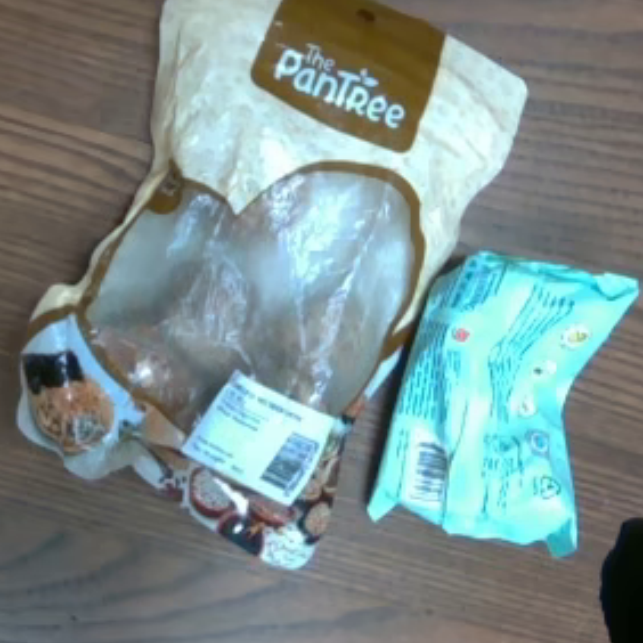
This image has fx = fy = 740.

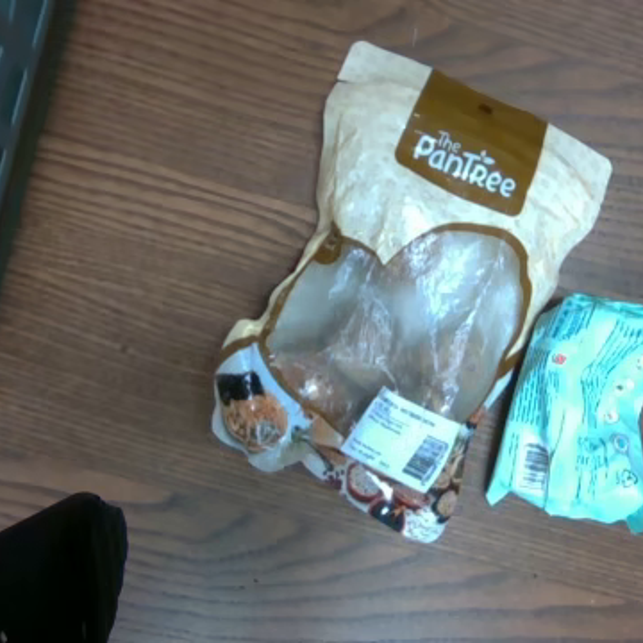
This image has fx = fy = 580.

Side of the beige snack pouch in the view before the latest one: left.
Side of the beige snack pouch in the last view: right.
